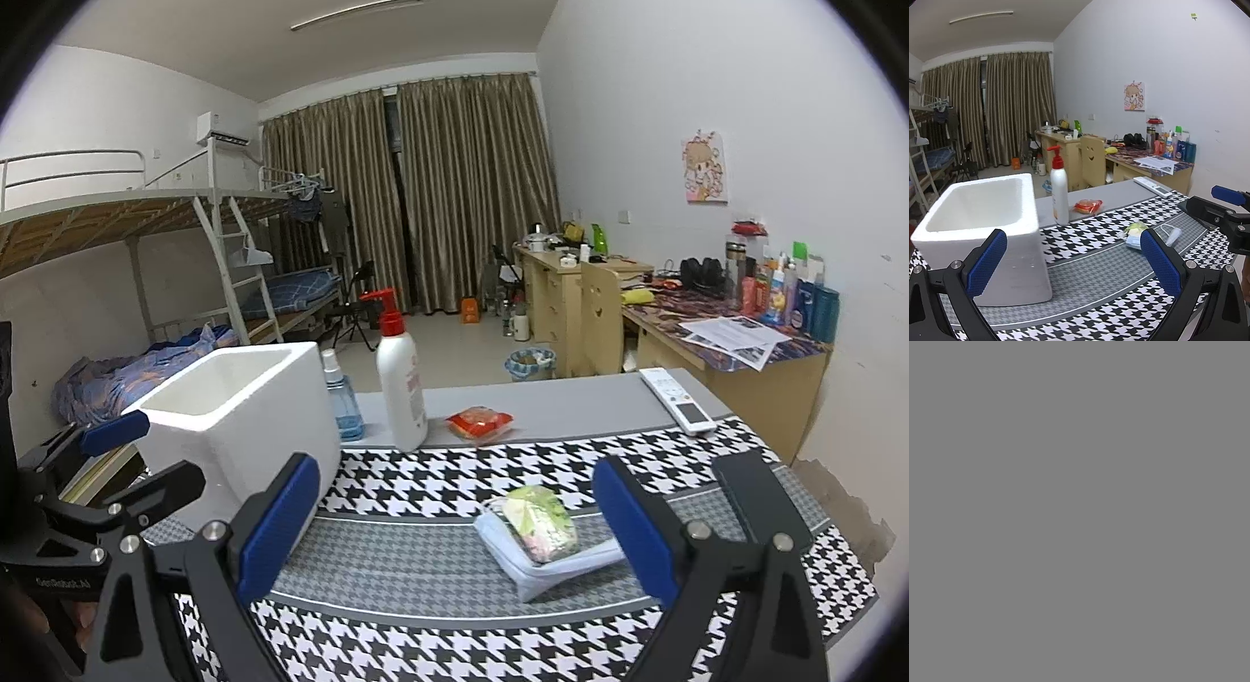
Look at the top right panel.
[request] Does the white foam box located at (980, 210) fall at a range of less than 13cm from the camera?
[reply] No.
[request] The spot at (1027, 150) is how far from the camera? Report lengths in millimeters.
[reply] Around 3283mm.
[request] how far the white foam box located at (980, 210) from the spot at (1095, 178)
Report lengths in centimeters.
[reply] Around 110.6cm.
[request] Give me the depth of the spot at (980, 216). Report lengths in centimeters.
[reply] Around 27.0cm.
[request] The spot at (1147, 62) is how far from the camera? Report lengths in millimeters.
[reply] Around 1199mm.
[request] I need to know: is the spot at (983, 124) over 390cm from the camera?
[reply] No.
